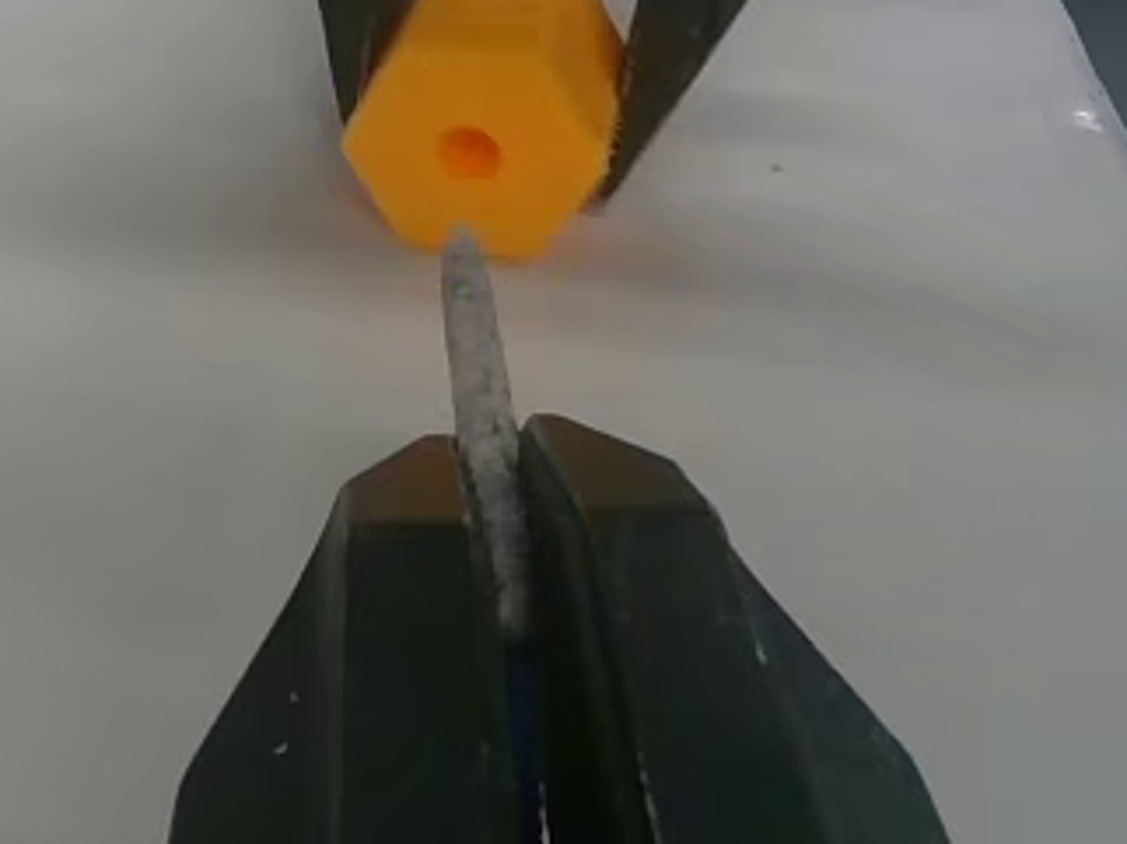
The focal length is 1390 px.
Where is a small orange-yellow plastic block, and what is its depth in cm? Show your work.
Position in the image: (484, 120)
Edge pixels: (392, 45), (607, 163)
Size in the image = √((607 - 392)² + (163 - 45)²) = 245 px
Actual size ≈ 2.8 cm
Depth = focal length · actual size / size in the image = 1390 · 2.8 / 245 = 15.9 cm
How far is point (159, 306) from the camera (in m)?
0.165
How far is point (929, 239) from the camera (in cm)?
18.2
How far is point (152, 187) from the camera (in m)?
0.184
